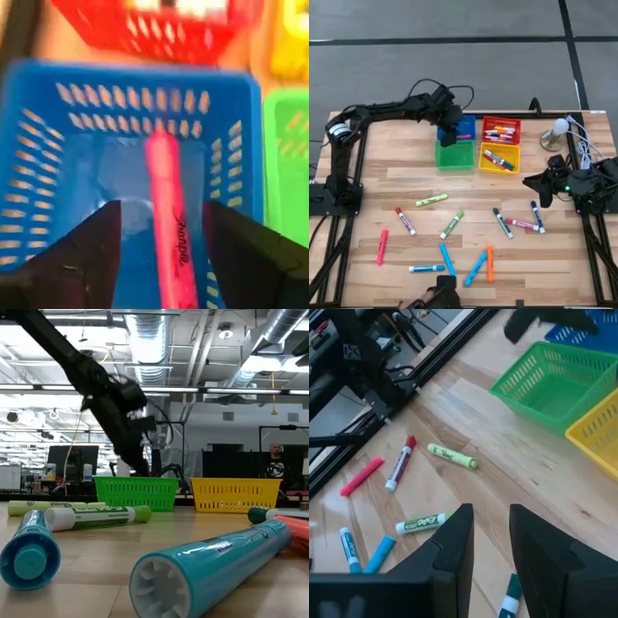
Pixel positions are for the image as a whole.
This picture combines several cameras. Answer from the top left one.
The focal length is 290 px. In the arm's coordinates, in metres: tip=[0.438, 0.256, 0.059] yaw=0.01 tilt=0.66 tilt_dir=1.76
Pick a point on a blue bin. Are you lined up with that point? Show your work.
Blue bin: pixel (29, 180)
Spot straight below the gripper: (169, 225)
Offset right in the picture ≈ -0.070 m
Offset up in the picture ≈ 0.023 m
Picture right, in the arm's axes = (cos(yaw), sin(yaw)) = (cos(0.01), sin(0.01)) = (1.000, 0.010)
Picture up, in the arm's axes = (-sin(yaw), cos(yaw)) = (-0.010, 1.000)
Move = offset right × picture right + offset up × picture up = -0.070 × (1.000, 0.010) + 0.023 × (-0.010, 1.000) = (-0.070, 0.022) m
Target = tip + move = (0.438, 0.256) + (-0.070, 0.022) = (0.368, 0.278) m
Length of the move = √((-0.070)² + 0.022²) = 0.073 m
Lined up (within 0.02 m)? 0.073 ≥ 0.02, so no
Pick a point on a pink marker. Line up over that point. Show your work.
Pink marker: pixel (164, 215)
Spot straight below the gripper: (169, 225)
Offset right in the picture ≈ -0.002 m
Offset up in the picture ≈ 0.005 m
Picture right, in the arm's axes = (cos(yaw), sin(yaw)) = (cos(0.01), sin(0.01)) = (1.000, 0.010)
Picture up, in the arm's axes = (-sin(yaw), cos(yaw)) = (-0.010, 1.000)
Move = offset right × picture right + offset up × picture up = -0.002 × (1.000, 0.010) + 0.005 × (-0.010, 1.000) = (-0.002, 0.005) m
Target = tip + move = (0.438, 0.256) + (-0.002, 0.005) = (0.436, 0.261) m
Length of the move = √((-0.002)² + 0.005²) = 0.005 m
Lined up before moving (within 0.02 m)? 0.005 < 0.02, so yes
